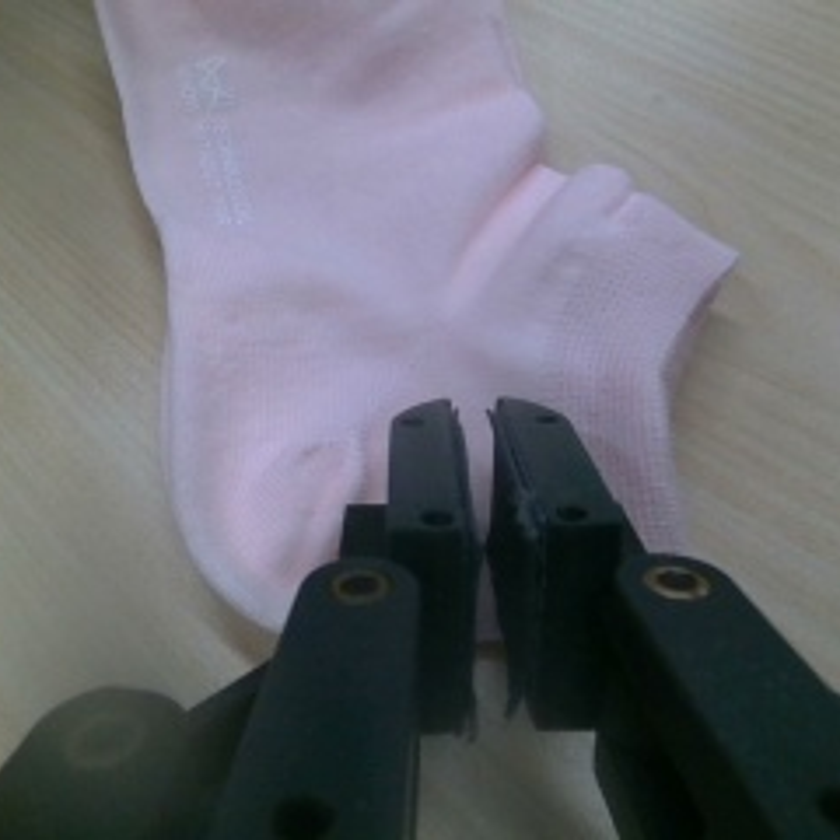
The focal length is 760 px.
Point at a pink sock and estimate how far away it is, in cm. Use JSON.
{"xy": [400, 271], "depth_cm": 12.9}
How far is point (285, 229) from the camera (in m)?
0.139
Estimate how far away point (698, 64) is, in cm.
17.7
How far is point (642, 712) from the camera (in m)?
0.065
